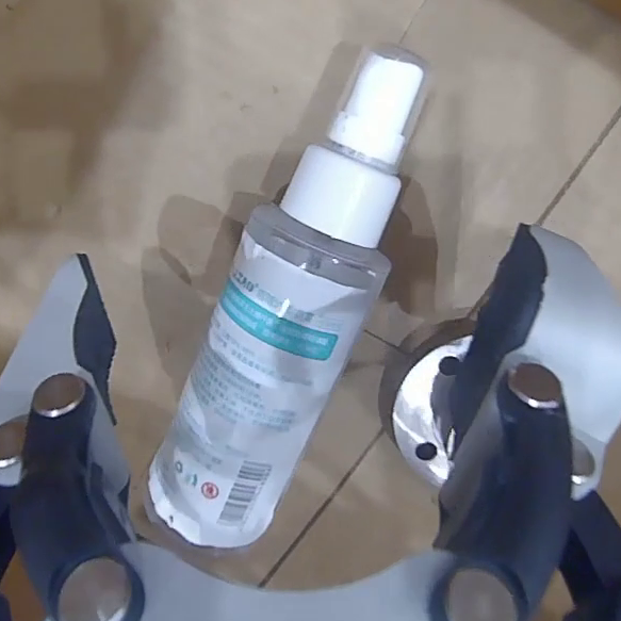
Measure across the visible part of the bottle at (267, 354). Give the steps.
Real size ≈ 13.6 cm
Edge pixels: (181, 537), (409, 54)
Size in the image = √((409 - 181)² + (537 - 54)²) = 534 px
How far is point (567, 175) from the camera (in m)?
0.14
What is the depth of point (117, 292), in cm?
15.9
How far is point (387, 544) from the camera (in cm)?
17.5
